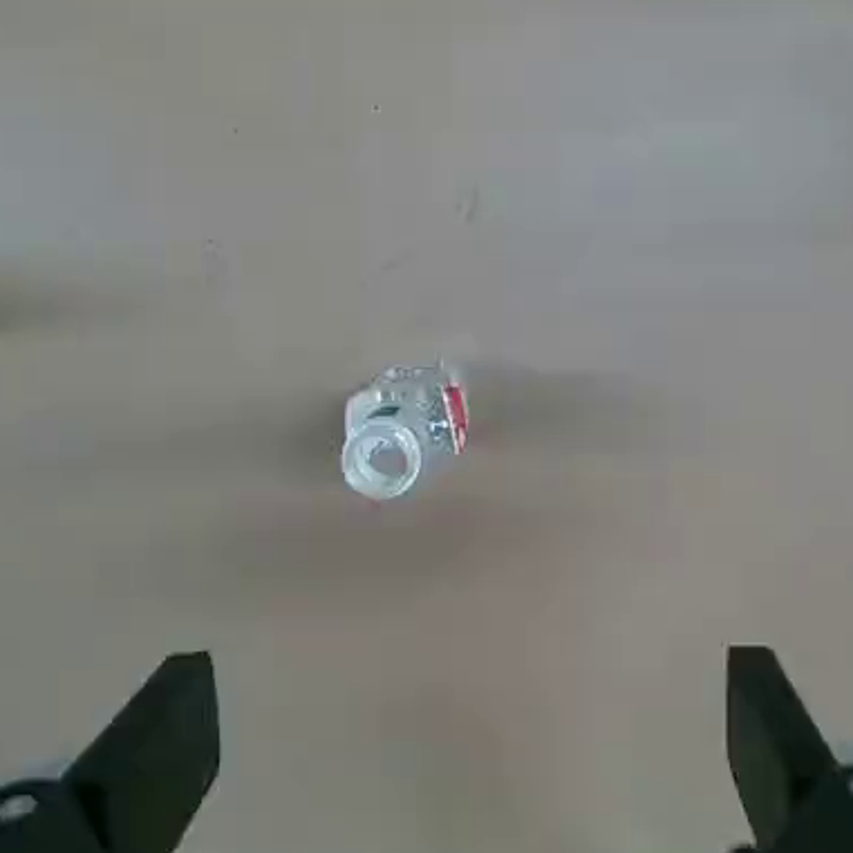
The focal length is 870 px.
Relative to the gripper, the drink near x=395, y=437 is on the left.
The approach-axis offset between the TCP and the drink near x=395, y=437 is 290 millimeters.
